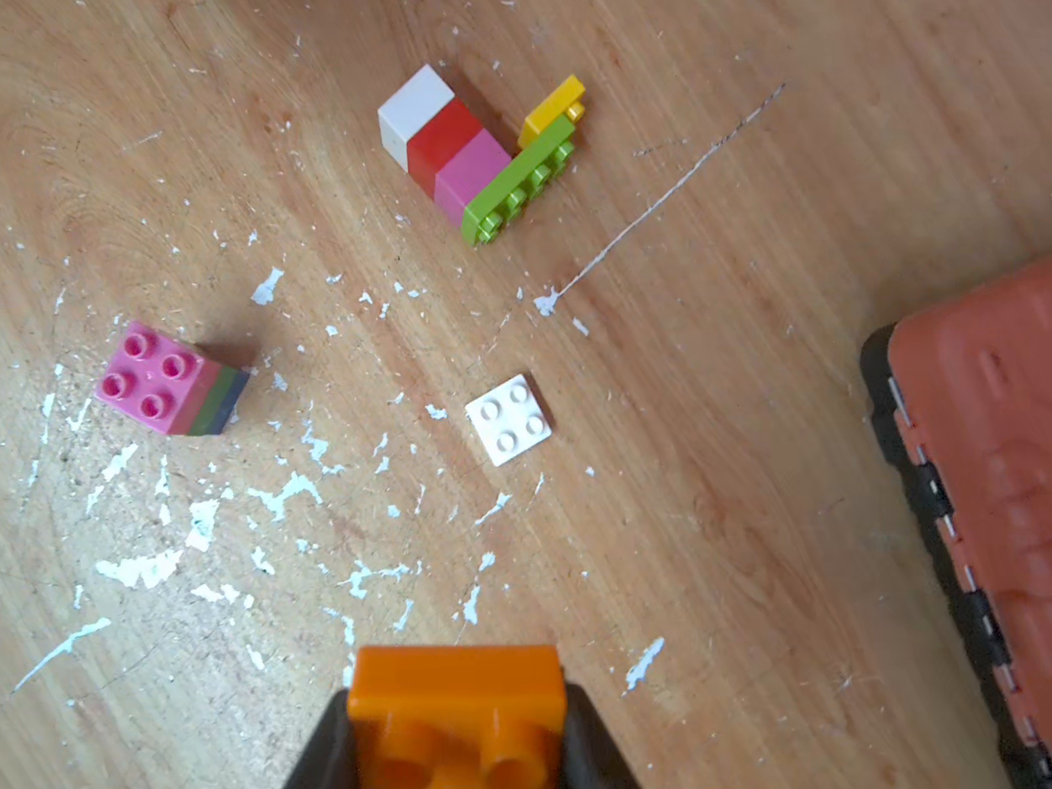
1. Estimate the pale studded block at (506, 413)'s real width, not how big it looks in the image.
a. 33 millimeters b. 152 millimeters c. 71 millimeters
a.
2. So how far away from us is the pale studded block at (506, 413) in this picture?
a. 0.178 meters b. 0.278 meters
b.
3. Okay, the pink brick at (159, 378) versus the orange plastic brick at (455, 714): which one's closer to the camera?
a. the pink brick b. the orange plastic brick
b.
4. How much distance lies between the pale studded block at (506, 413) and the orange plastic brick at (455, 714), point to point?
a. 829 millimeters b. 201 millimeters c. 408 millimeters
b.
